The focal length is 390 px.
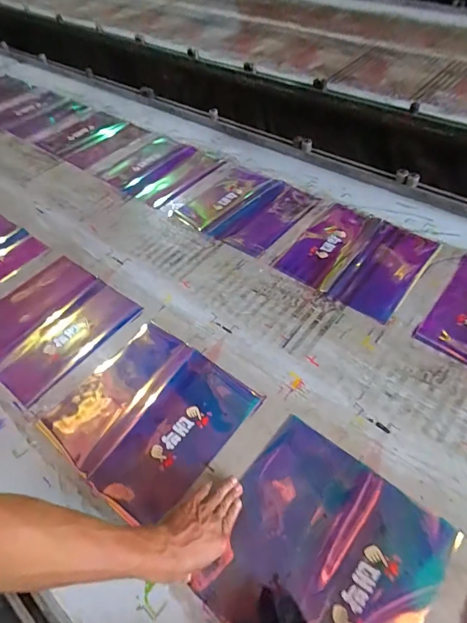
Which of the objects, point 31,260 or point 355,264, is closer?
point 355,264

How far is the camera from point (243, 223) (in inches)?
40.23

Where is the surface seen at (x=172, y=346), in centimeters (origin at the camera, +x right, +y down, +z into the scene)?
(-12.5, 7.1, 80.2)

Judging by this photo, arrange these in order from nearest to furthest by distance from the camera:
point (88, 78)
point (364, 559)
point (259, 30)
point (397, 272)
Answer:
point (364, 559), point (397, 272), point (88, 78), point (259, 30)

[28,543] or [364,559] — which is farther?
[364,559]

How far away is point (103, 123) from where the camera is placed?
4.636 ft

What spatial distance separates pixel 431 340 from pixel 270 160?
2.353 ft

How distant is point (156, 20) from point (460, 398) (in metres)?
2.61

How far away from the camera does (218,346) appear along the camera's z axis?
796mm

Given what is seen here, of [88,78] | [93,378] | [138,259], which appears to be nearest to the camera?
[93,378]

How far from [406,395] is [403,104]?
1121 mm

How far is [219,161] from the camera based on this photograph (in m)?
1.21

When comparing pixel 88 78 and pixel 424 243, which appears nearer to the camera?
pixel 424 243

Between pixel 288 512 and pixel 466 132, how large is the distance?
1257 mm

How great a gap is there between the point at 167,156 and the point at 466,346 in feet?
3.26

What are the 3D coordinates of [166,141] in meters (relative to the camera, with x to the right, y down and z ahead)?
(-0.225, -0.572, 1.307)

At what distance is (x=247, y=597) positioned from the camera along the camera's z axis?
1.736 feet

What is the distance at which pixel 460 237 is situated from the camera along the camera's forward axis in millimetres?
933

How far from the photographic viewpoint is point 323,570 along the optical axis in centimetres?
55.7

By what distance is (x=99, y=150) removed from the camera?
134.3cm

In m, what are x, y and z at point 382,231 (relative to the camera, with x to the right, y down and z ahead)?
(0.371, -0.199, 0.974)

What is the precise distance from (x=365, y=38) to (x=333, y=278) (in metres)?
1.63

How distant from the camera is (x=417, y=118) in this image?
4.140 feet
